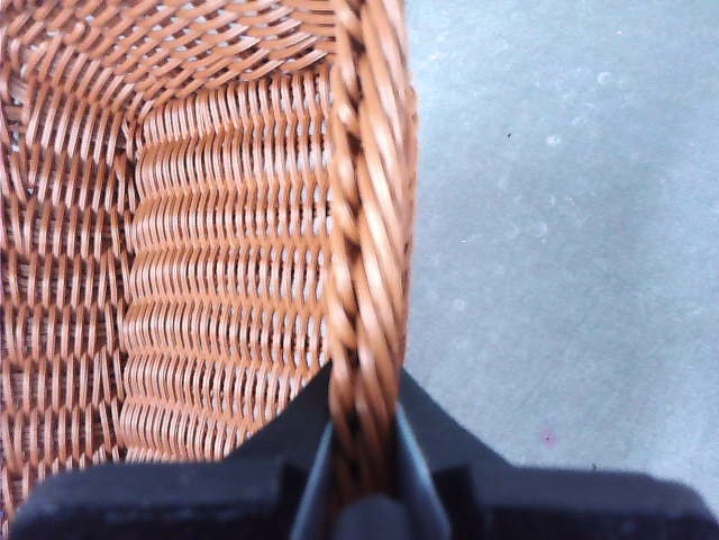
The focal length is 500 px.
the camera and the basket at (366,225) less than 20 cm apart? yes
what is distance of the spot at pixel (322,174) to the camera 20.2 cm
Along the viewing direction, how far away is the spot at pixel (385,279)? 9.5 cm
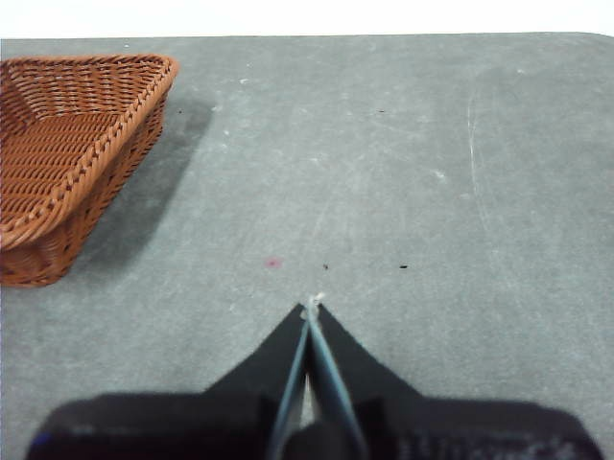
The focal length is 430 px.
the camera and the basket at (67,153) less than 70 cm apart? yes
what is distance of the spot at pixel (386,256) to the camera 29.6 cm
Along the viewing direction, how far away is the spot at pixel (348,295)? 26.9 cm
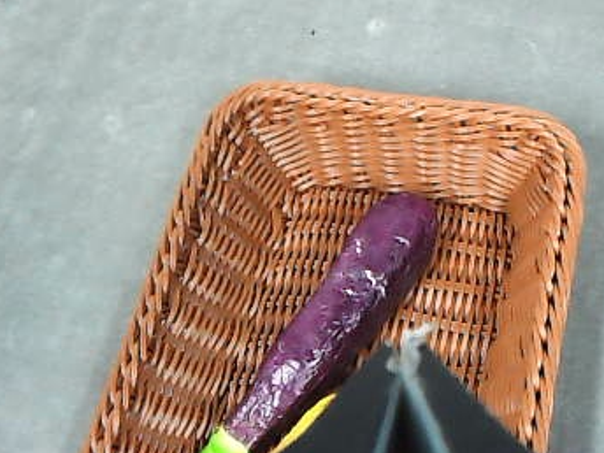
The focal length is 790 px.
the camera and the basket at (531,183) less than 66 cm apart? yes
what is distance of the spot at pixel (250,417) to the camera 36.3 cm
Along the viewing direction, how far away is the spot at pixel (320,153)? 42.7 cm
